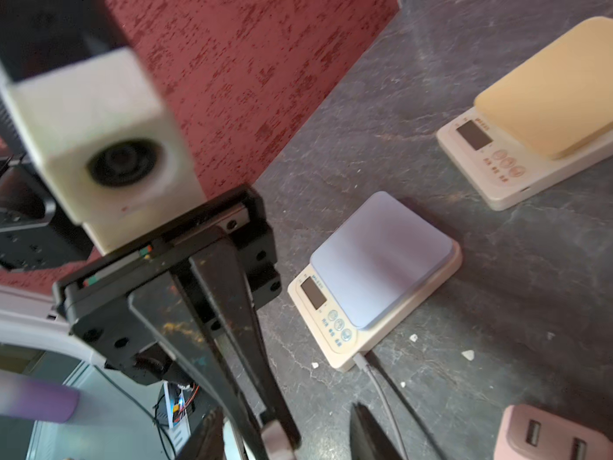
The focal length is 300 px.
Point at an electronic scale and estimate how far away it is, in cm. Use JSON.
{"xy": [387, 258], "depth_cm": 31.7}
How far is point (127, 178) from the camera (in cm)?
8.1
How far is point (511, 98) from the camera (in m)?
0.316
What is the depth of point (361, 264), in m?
0.334
